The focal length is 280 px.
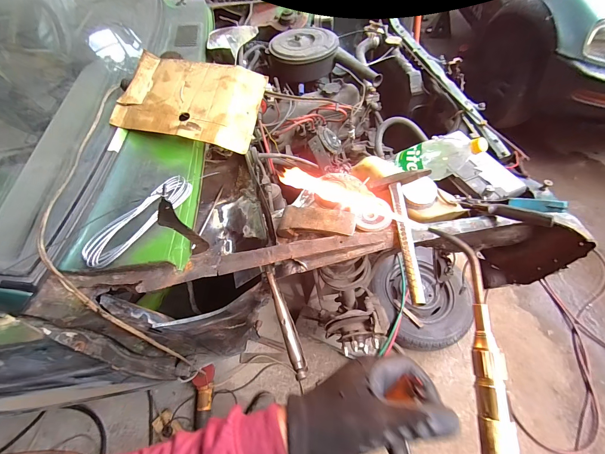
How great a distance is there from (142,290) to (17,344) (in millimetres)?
191

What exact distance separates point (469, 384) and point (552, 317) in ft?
2.069

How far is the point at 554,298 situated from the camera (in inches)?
60.80

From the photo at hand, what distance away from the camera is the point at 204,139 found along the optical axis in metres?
0.573

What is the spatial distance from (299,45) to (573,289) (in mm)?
1892

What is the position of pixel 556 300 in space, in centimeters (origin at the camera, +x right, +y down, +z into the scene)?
(139.2, 40.2, 154.2)

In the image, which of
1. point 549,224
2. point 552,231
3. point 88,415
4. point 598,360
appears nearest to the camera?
point 549,224

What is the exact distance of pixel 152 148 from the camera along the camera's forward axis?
582mm

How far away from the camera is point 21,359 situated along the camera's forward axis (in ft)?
1.416

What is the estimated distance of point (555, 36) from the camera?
5.263ft

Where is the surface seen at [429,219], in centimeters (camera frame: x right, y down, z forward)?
(26.3, -1.5, 58.2)

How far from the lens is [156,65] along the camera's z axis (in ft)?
2.071

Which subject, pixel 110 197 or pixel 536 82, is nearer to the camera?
pixel 110 197

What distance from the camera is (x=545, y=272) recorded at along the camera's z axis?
694 millimetres

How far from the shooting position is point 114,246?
1.519 ft

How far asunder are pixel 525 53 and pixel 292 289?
212.6 centimetres

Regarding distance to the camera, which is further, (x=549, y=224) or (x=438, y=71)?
(x=438, y=71)

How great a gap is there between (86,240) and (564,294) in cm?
214.1

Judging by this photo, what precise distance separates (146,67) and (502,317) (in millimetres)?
1853

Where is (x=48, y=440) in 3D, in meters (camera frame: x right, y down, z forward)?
(-1.051, 0.883, 1.132)

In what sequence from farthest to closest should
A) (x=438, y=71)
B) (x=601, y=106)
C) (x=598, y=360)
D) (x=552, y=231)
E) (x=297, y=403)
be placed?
(x=601, y=106), (x=598, y=360), (x=438, y=71), (x=552, y=231), (x=297, y=403)

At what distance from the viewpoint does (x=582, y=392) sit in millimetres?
1307

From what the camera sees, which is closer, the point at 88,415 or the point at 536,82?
the point at 88,415
